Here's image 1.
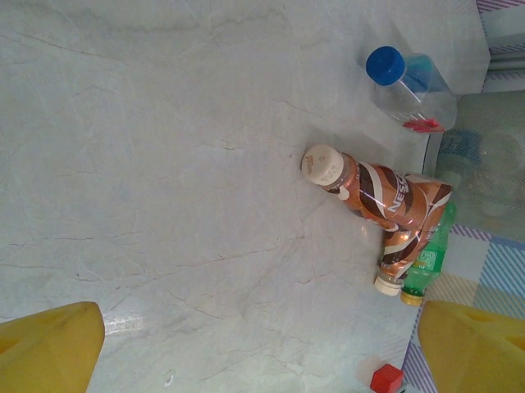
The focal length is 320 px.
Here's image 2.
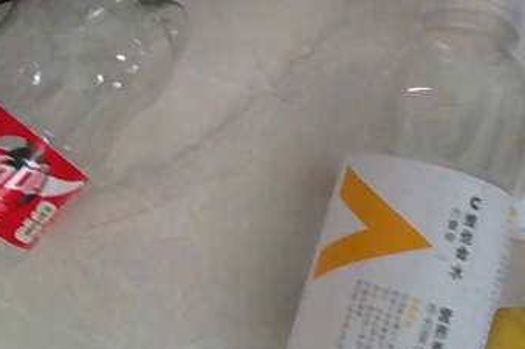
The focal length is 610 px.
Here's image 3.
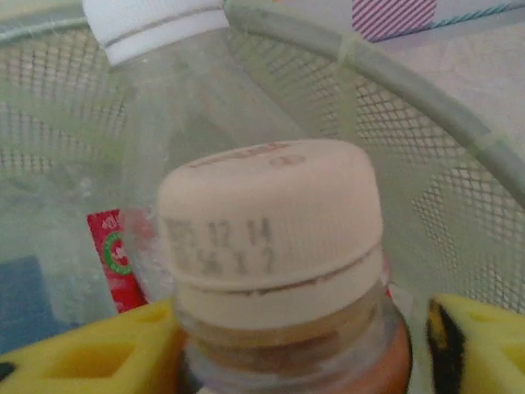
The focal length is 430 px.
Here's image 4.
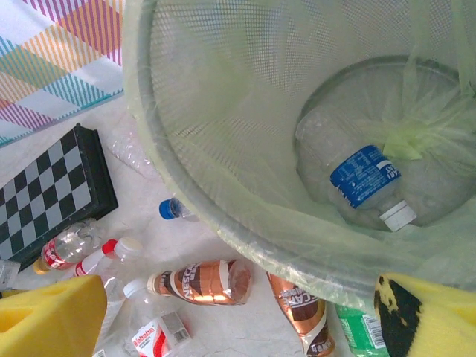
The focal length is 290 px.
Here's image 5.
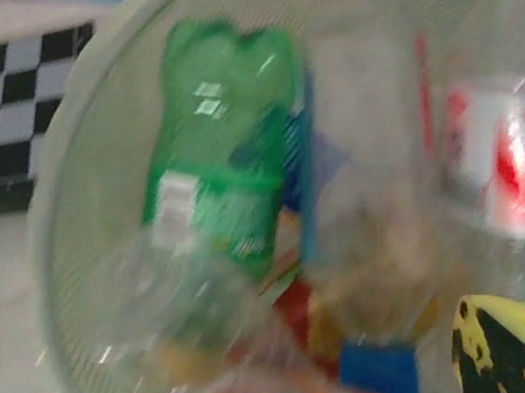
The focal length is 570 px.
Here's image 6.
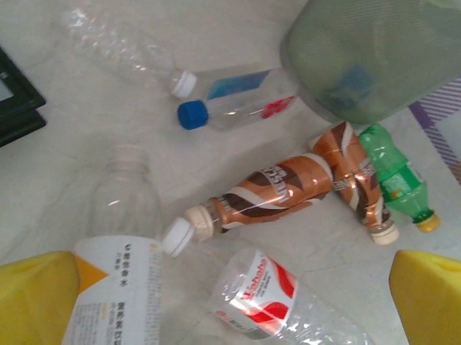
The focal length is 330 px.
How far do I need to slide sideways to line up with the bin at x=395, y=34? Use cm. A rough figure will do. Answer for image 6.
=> right by 18
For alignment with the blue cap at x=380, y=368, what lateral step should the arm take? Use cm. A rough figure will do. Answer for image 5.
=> right by 6
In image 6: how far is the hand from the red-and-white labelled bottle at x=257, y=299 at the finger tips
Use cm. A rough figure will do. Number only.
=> 20
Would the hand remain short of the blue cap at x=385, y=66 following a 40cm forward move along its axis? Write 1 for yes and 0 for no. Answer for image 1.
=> 0
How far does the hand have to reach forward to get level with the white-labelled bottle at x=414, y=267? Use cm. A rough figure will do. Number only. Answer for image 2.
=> 9
